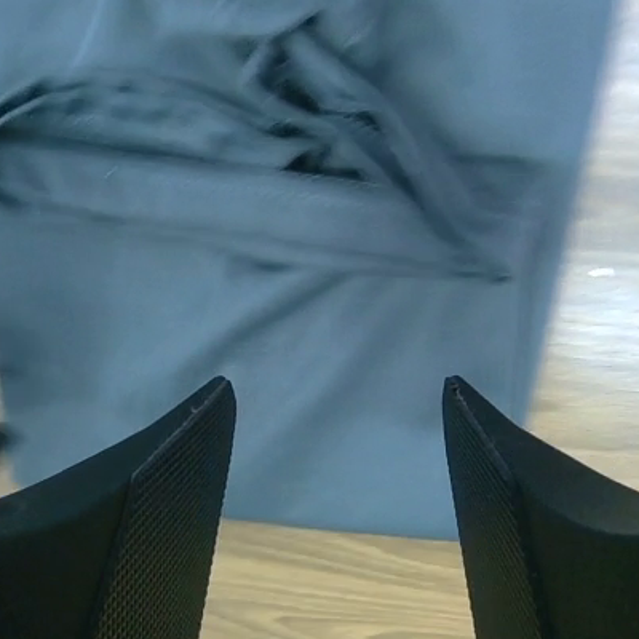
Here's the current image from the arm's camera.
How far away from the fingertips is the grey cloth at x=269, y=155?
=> 10.0 cm
